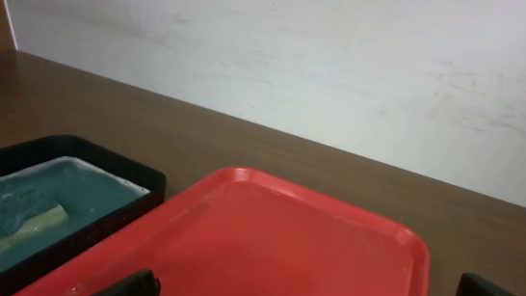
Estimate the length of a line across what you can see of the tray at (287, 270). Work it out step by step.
Physical size ≈ 36.0 cm
Opposite edges: (75, 257), (428, 257)
Apparent size = 428 - 75 = 353 px
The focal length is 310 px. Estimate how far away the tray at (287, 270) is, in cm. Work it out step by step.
Distance from the camera = focal length * physical size / apparent size = 310 * 36.0 / 353 = 31.6 cm
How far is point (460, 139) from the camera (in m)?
0.563
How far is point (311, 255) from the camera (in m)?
0.356
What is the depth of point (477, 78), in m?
0.518
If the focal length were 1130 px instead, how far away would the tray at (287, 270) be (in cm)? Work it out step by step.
Distance from the camera = focal length * physical size / apparent size = 1130 * 36.0 / 353 = 115.2 cm
